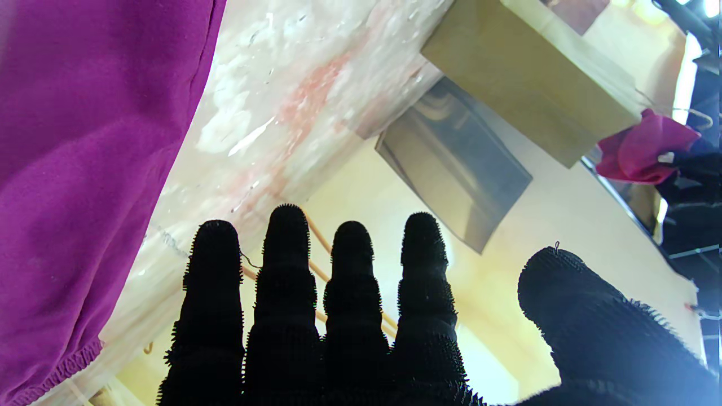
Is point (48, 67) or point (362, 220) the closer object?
point (48, 67)

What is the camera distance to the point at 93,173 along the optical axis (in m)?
0.12

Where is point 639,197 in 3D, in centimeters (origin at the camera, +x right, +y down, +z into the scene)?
(130.3, -4.6, 140.1)

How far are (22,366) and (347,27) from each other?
0.29m

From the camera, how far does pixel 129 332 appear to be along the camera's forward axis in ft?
1.11

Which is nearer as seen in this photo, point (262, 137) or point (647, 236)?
point (262, 137)

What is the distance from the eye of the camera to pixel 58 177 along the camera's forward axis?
0.376 feet

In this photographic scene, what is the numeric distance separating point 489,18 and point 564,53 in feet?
0.32

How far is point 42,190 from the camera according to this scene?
113 millimetres

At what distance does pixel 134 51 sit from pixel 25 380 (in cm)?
22.4

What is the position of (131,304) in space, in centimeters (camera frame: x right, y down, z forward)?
(-20.8, 9.1, 28.3)

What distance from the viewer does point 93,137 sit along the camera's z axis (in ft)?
0.38

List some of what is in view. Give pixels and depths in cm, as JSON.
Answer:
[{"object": "sock", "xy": [643, 149], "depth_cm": 43.3}, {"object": "shorts", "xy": [84, 140], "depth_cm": 11.3}, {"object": "bag", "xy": [531, 73], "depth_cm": 39.5}]

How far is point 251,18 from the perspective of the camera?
5.50 inches

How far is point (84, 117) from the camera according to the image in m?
0.11

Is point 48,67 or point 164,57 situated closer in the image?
point 48,67

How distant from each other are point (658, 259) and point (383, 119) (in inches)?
44.71

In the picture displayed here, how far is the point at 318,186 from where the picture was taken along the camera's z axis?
589mm
